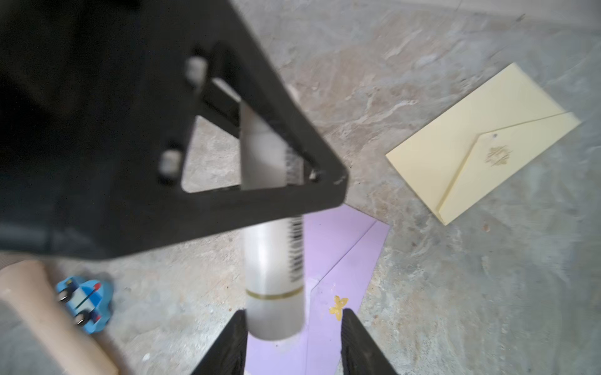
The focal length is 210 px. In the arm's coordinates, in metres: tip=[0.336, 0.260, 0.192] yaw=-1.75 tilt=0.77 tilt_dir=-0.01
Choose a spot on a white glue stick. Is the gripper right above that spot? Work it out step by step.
White glue stick: at (278, 324)
Going straight down, the gripper lands at: (287, 322)
Gap right in the image ≈ 0.000 m
Gap up in the image ≈ 0.003 m
Image right, in the arm's axes = (cos(yaw), sin(yaw)) = (cos(-1.75), sin(-1.75)) = (-0.178, -0.984)
Image up, in the arm's axes = (-sin(yaw), cos(yaw)) = (0.984, -0.178)
Move = gap right × image right + gap up × image up = 0.000 × (-0.178, -0.984) + 0.003 × (0.984, -0.178) = (0.003, -0.001) m
Goal = tip + move = (0.336, 0.260) + (0.003, -0.001) = (0.339, 0.259) m
Distance to move = √(0.003² + (-0.001)²) = 0.003 m
Lined up (within 0.02 m)? 0.003 < 0.02, so yes
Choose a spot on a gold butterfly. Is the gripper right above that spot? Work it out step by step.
Gold butterfly: at (335, 310)
Going straight down, the gripper lands at: (287, 322)
Gap right in the image ≈ 0.027 m
Gap up in the image ≈ -0.022 m, after correcting for the viewing angle (in raw pixels, the point is above the landing spot)
Image right, in the arm's axes = (cos(yaw), sin(yaw)) = (cos(-1.75), sin(-1.75)) = (-0.178, -0.984)
Image up, in the arm's axes = (-sin(yaw), cos(yaw)) = (0.984, -0.178)
Move = gap right × image right + gap up × image up = 0.027 × (-0.178, -0.984) + (-0.022) × (0.984, -0.178) = (-0.026, -0.023) m
Goal = tip + move = (0.336, 0.260) + (-0.026, -0.023) = (0.310, 0.237) m
Distance to move = √((-0.026)² + (-0.023)²) = 0.035 m
Lined up (within 0.02 m)? 0.035 ≥ 0.02, so no
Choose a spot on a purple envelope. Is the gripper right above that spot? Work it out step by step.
Purple envelope: at (345, 236)
Going straight down, the gripper lands at: (287, 322)
Gap right in the image ≈ 0.045 m
Gap up in the image ≈ 0.058 m
Image right, in the arm's axes = (cos(yaw), sin(yaw)) = (cos(-1.75), sin(-1.75)) = (-0.178, -0.984)
Image up, in the arm's axes = (-sin(yaw), cos(yaw)) = (0.984, -0.178)
Move = gap right × image right + gap up × image up = 0.045 × (-0.178, -0.984) + 0.058 × (0.984, -0.178) = (0.049, -0.055) m
Goal = tip + move = (0.336, 0.260) + (0.049, -0.055) = (0.385, 0.205) m
Distance to move = √(0.049² + (-0.055)²) = 0.074 m
Lined up (within 0.02 m)? 0.074 ≥ 0.02, so no
